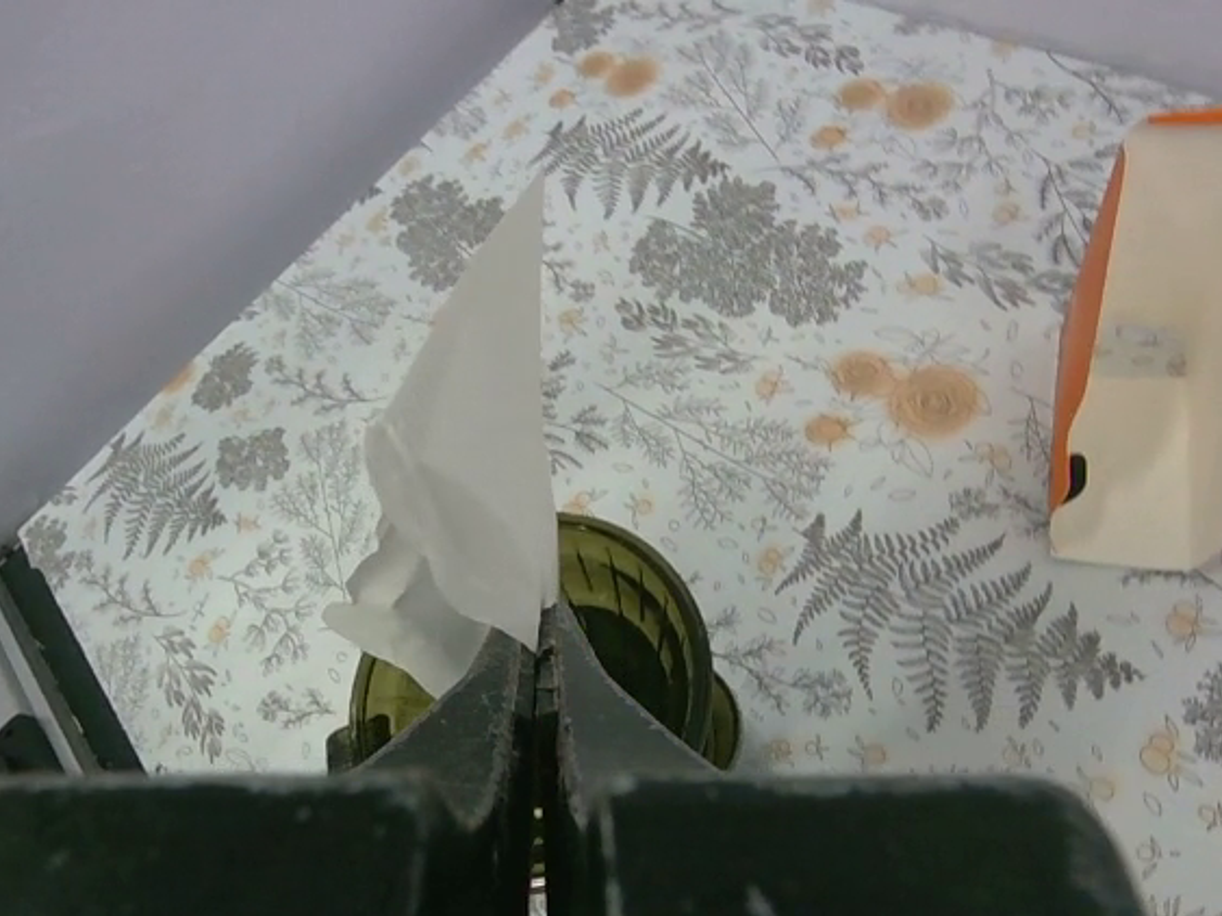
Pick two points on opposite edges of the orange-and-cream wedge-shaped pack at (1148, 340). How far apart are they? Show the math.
True span ≈ 18.5 cm
Endpoints: (1148, 120), (1148, 567)
Apparent span = 567 - 120 = 447 px
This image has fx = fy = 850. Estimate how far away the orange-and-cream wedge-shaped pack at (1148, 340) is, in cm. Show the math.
Depth = focal length × true span / apparent span = 850 × 18.5 / 447 = 35.2 cm
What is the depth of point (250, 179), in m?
0.696
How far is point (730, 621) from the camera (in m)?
0.435
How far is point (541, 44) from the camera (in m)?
0.700
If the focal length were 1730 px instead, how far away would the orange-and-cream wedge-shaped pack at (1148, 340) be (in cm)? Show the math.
Depth = focal length × true span / apparent span = 1730 × 18.5 / 447 = 71.6 cm
